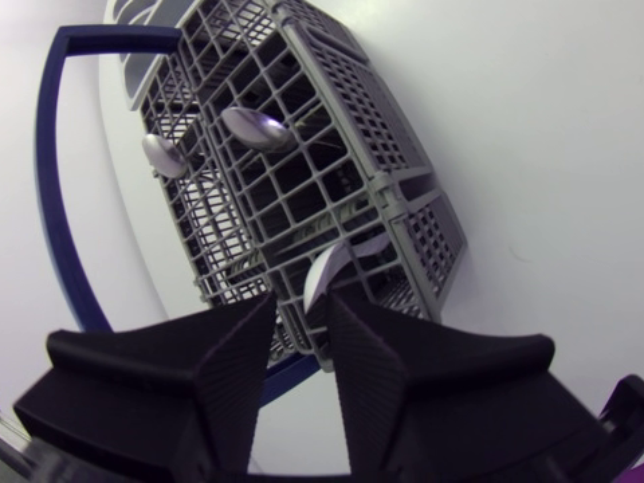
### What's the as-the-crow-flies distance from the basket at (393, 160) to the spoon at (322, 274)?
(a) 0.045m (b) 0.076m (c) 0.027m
(b) 0.076m

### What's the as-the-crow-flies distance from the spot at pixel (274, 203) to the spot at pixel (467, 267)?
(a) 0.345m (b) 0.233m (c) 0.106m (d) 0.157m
(d) 0.157m

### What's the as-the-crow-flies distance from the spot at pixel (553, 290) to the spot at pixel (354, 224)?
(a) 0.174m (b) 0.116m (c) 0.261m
(a) 0.174m

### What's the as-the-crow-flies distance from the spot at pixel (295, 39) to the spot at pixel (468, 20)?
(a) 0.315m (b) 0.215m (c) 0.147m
(c) 0.147m

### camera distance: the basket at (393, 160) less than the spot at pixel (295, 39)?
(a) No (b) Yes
(a) No

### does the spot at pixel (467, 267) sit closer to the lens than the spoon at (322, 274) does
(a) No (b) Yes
(a) No

